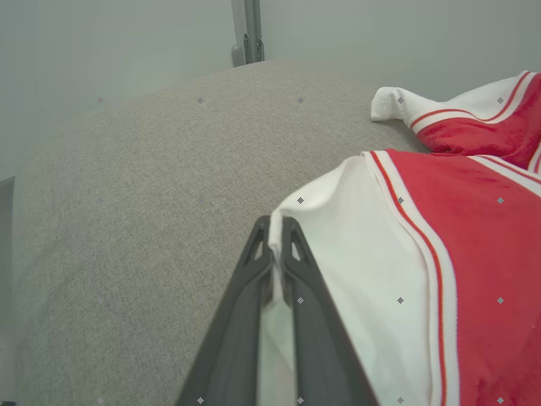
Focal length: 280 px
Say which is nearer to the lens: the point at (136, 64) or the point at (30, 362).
The point at (30, 362).
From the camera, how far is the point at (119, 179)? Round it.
28cm.
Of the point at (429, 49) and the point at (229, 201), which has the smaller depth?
The point at (229, 201).
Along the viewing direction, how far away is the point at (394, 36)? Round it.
61cm.
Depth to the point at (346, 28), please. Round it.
69cm.
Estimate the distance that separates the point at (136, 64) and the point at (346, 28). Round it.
60cm.
